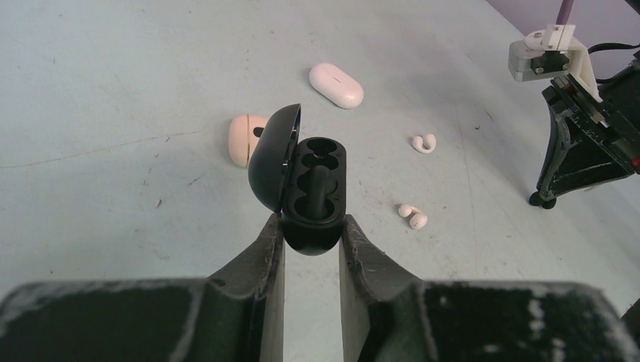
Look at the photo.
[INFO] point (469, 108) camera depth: 452 mm.
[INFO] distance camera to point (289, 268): 245 mm.
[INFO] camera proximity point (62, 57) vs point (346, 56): Point (62, 57).
